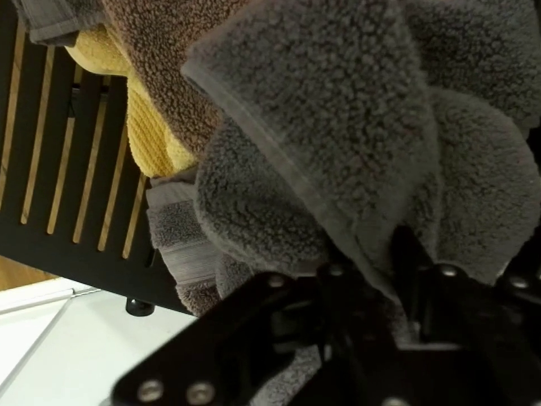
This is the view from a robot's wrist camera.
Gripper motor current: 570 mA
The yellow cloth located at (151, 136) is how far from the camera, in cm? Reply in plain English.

It's about 40.7 centimetres away.

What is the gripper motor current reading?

The gripper motor current is 570 mA.

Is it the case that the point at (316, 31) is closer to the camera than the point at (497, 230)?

Yes.

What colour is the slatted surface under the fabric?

Black or very dark brown.

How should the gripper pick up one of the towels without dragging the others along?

Pinch a single layer near a free edge and lift it slowly so the other towels can slide off.

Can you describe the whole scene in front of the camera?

A pile of soft, fuzzy towels lies partly on a dark slatted surface, with the dark gripper in front of it at the bottom of the view. A smooth pale surface and a small patch of wood-coloured floor or surface can be seen at the lower left.

